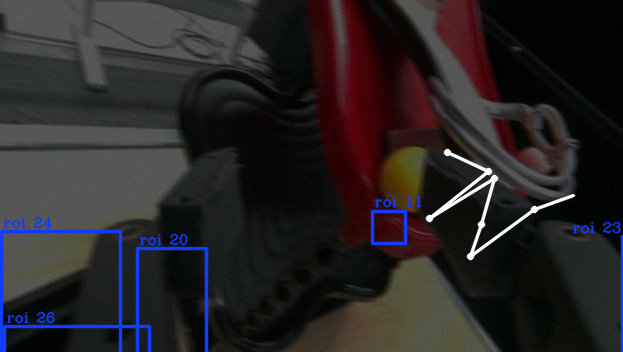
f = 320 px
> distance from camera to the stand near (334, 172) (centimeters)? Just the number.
16.8
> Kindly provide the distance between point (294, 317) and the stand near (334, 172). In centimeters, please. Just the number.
23.2
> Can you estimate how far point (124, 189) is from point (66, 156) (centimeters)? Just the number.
8.5
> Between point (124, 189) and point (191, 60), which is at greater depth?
point (191, 60)
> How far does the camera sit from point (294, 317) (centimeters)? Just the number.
33.9
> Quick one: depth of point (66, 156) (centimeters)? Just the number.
42.3
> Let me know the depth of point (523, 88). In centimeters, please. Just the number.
105.1
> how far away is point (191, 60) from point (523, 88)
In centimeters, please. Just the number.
161.4
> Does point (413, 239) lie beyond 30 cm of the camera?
No.
